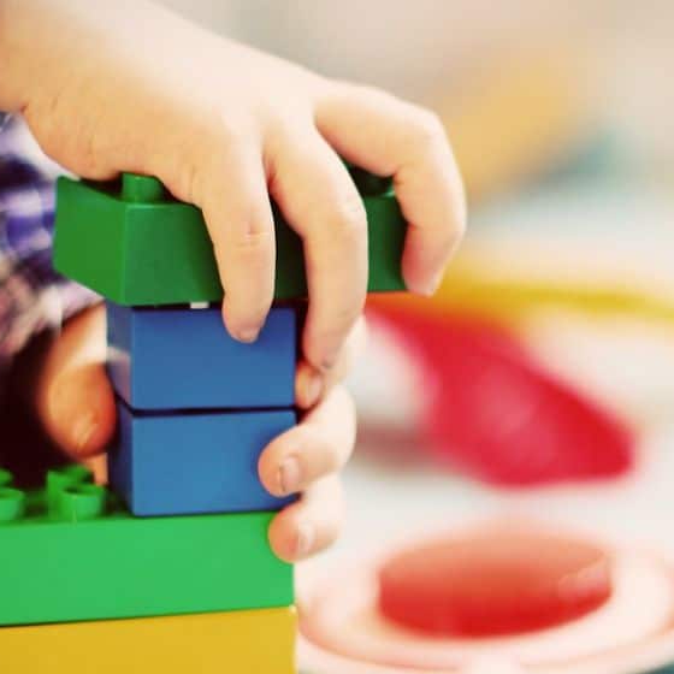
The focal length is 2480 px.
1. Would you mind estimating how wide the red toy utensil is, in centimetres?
4.0
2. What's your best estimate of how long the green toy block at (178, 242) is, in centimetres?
6.4
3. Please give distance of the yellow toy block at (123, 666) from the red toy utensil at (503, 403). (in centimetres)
30.9
